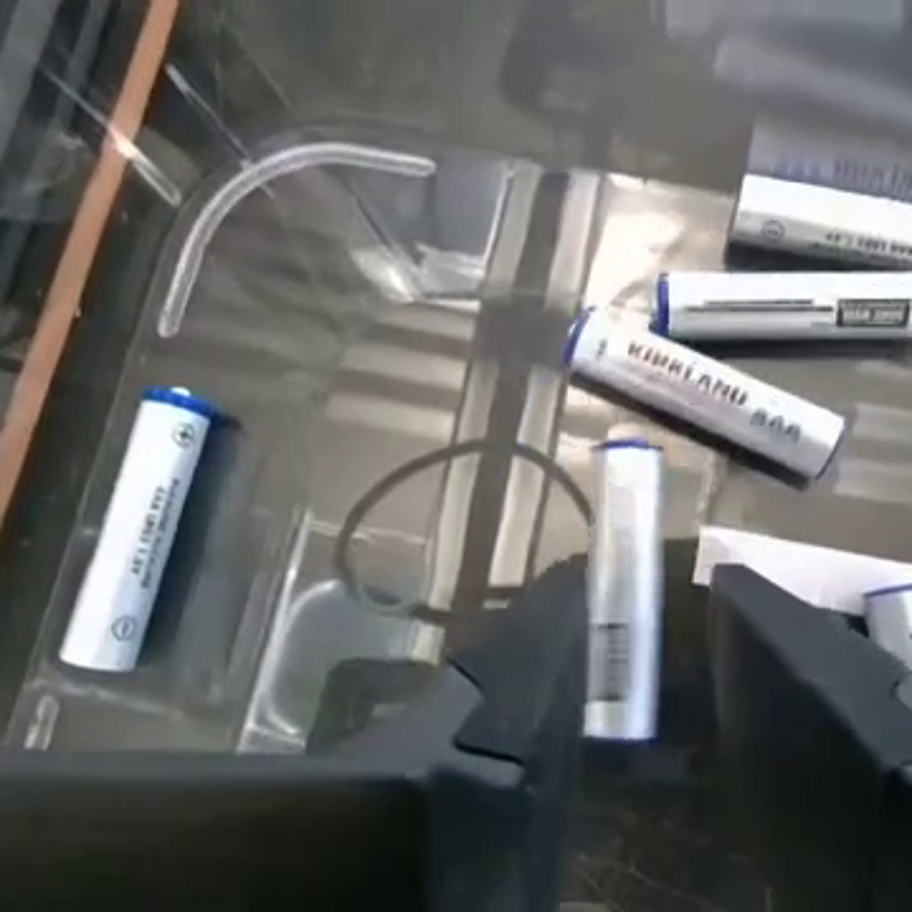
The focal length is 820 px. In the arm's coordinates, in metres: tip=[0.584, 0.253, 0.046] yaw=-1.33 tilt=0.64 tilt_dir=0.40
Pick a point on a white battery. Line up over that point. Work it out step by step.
White battery: pixel (621, 571)
Where the gripper would land: (652, 615)
Offset right in the image ≈ -0.004 m
Offset up in the image ≈ 0.006 m
Image right, in the arm's axes = (cos(yaw), sin(yaw)) = (cos(-1.33), sin(-1.33)) = (0.238, -0.971)
Image up, in the arm's axes = (-sin(yaw), cos(yaw)) = (0.971, 0.238)
Move = offset right × image right + offset up × image up = -0.004 × (0.238, -0.971) + 0.006 × (0.971, 0.238) = (0.005, 0.005) m
New position = tip + move = (0.584, 0.253) + (0.005, 0.005) = (0.589, 0.258) m
Distance to move = √(0.005² + 0.005²) = 0.007 m
Lined up before moving (within 0.02 m)? 0.007 < 0.02, so yes
